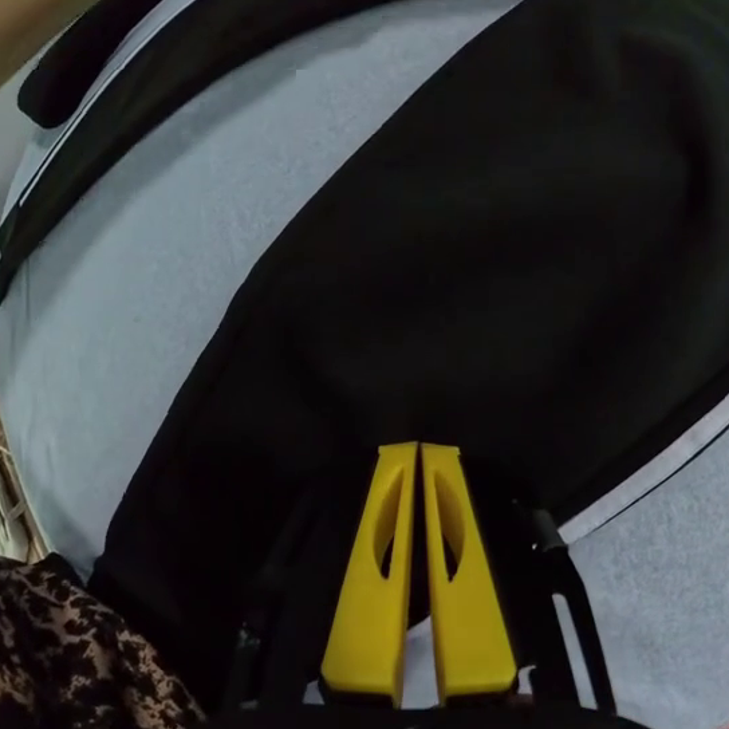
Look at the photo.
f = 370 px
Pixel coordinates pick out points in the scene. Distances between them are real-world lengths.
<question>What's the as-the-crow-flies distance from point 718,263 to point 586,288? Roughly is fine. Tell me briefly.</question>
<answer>Looks like 7 cm.</answer>
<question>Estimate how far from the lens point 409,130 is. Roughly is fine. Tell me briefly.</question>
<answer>I'd estimate 18 cm.</answer>
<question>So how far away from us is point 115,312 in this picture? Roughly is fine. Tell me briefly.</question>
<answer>I'd estimate 24 cm.</answer>
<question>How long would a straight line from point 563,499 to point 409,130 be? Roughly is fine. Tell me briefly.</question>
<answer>Looks like 19 cm.</answer>
